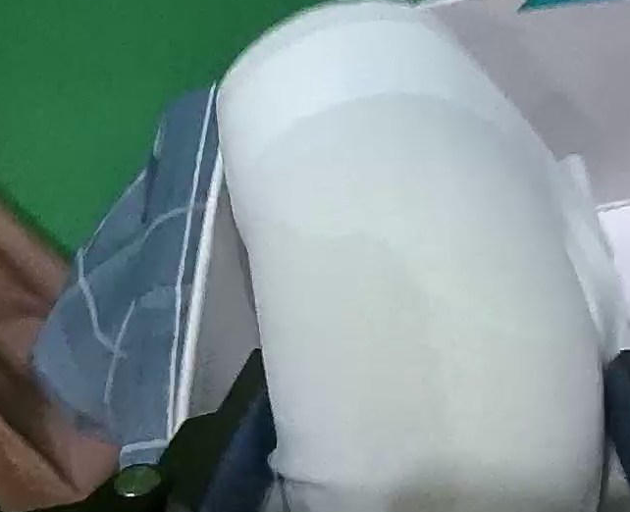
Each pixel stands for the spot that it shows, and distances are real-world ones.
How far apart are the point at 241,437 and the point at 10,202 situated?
0.545 m

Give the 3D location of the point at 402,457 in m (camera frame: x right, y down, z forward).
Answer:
(0.013, 0.033, 0.095)

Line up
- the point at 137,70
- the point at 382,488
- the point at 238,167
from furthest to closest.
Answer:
the point at 137,70, the point at 238,167, the point at 382,488

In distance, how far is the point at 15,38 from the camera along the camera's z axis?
41.2 cm

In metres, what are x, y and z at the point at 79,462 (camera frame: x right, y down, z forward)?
(-0.237, 0.201, 0.540)

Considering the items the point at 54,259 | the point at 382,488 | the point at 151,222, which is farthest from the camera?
the point at 54,259

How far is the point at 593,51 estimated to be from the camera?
0.167 metres

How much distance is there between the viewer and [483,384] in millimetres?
97

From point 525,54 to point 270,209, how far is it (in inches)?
4.16

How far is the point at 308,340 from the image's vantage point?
0.106 metres

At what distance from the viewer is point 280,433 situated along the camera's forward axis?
10.7cm

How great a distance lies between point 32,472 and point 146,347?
14.28 inches

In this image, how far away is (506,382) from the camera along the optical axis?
9.7cm

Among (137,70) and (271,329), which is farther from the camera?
(137,70)

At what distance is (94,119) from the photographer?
0.466 metres

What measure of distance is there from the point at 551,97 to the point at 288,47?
0.338 feet

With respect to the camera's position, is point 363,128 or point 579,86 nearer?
point 363,128

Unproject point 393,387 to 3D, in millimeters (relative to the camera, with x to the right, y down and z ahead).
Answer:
(13, 22, 98)

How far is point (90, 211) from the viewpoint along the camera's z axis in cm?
54.7

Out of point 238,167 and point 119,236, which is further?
point 119,236

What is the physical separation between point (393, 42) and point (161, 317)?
0.640 ft

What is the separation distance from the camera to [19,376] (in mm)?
569

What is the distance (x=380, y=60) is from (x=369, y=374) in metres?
0.064
